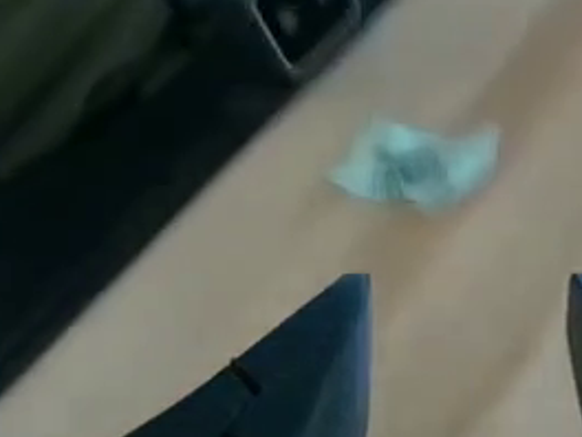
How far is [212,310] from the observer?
24.9cm

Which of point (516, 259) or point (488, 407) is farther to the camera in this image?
point (516, 259)

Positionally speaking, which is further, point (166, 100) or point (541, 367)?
point (166, 100)

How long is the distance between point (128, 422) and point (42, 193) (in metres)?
0.40

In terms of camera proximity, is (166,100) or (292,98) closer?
(292,98)

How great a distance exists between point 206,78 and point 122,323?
362 mm

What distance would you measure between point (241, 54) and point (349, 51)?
0.04 meters

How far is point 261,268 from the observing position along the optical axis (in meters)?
0.25

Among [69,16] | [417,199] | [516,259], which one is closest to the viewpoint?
[516,259]

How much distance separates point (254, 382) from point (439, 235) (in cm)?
16.5

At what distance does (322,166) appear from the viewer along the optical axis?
0.27 meters

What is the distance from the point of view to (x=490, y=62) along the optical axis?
0.27 meters

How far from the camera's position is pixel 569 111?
0.24 m

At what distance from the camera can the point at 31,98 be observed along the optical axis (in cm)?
59.7

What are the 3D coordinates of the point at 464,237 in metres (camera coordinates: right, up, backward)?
(0.056, -0.006, -0.226)

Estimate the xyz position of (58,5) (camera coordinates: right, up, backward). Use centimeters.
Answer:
(-17.6, 16.5, -58.8)

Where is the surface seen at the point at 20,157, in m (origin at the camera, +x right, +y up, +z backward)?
(-0.211, 0.049, -0.617)

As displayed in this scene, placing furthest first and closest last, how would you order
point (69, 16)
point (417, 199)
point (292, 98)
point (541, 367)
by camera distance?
1. point (69, 16)
2. point (292, 98)
3. point (417, 199)
4. point (541, 367)

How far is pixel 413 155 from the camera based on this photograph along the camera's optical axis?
247mm

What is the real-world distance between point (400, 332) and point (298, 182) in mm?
76

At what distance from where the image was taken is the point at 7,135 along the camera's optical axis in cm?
61.1

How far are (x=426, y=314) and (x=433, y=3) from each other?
14.7 centimetres

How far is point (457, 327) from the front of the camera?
0.689ft
